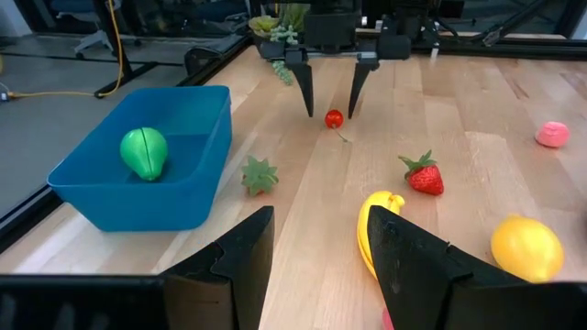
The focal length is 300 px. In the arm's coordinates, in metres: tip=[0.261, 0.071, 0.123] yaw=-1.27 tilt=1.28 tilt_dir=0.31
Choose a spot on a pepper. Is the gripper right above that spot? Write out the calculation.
Pepper: pixel (143, 150)
Spot straight below the gripper: below the picture
Error right in the picture ≈ -0.177 m
Error up in the picture ≈ 0.189 m
Picture right, in the arm's axes = (cos(yaw), sin(yaw)) = (cos(-1.27), sin(-1.27)) = (0.296, -0.955)
Picture up, in the arm's axes = (-sin(yaw), cos(yaw)) = (0.955, 0.296)
Move = error right × picture right + error up × picture up = -0.177 × (0.296, -0.955) + 0.189 × (0.955, 0.296) = (0.128, 0.225) m
New position = tip + move = (0.261, 0.071) + (0.128, 0.225) = (0.389, 0.296) m
Distance to move = √(0.128² + 0.225²) = 0.259 m
Lined up (within 0.02 m)? 0.259 ≥ 0.02, so no
